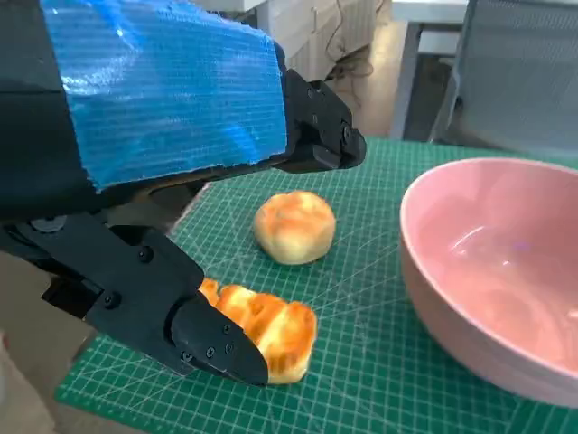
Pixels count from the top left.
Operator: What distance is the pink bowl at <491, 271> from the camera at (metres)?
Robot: around 0.316 m
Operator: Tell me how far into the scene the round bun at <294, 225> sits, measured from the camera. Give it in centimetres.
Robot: around 31.5 cm
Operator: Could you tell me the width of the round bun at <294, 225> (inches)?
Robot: around 3.1 in
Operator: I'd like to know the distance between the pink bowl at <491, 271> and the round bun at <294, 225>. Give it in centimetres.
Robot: around 18.2 cm
